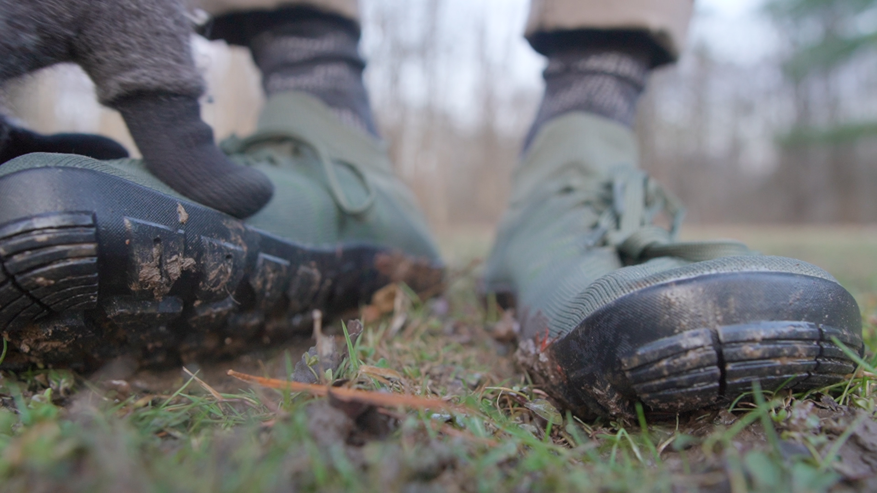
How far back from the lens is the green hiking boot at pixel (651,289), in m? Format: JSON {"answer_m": 0.220}
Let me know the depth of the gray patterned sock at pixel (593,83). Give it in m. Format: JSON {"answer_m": 0.416}
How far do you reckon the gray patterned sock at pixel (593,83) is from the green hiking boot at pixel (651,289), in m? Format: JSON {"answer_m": 0.229}
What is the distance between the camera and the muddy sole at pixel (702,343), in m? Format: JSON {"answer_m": 0.209}
